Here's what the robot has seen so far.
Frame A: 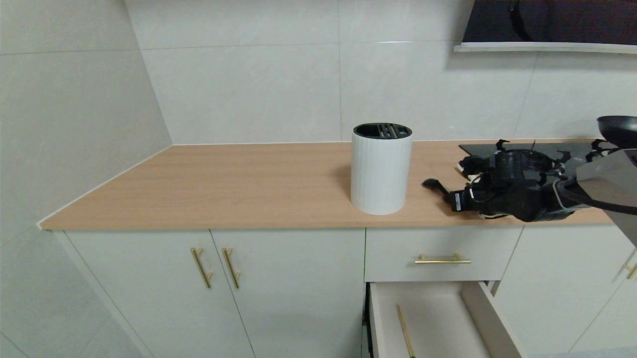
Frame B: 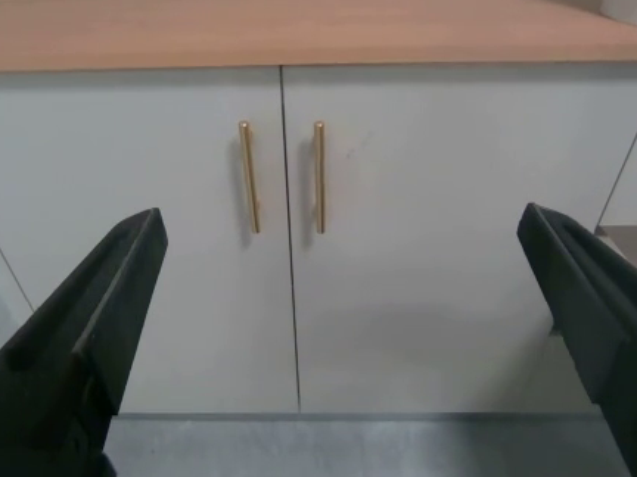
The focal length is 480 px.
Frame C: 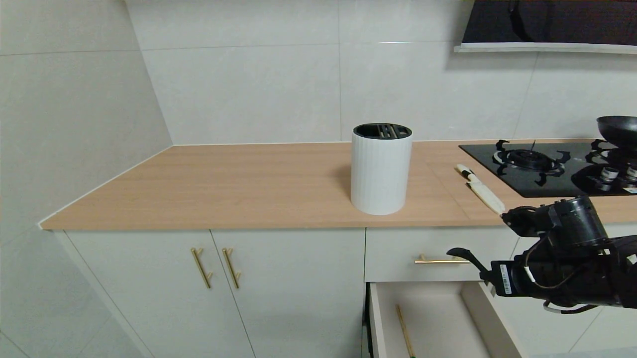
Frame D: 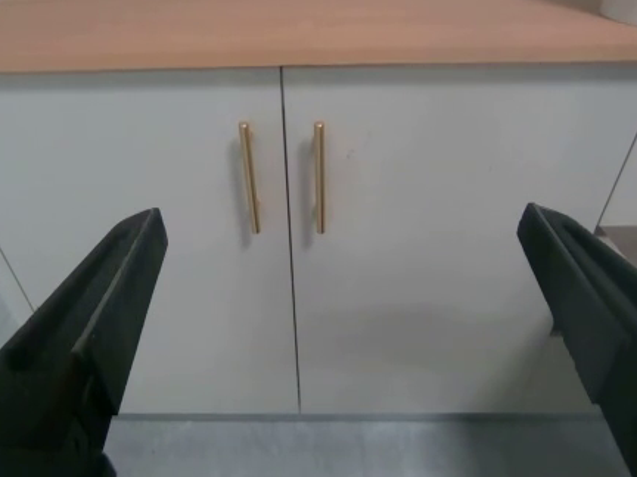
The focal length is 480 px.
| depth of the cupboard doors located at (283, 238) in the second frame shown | 0.65 m |
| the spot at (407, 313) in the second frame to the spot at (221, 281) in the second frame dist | 0.29 m |
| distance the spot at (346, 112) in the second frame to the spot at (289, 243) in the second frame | 0.20 m |
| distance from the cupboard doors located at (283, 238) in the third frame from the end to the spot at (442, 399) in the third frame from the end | 0.50 m |
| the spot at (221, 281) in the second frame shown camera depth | 0.70 m |
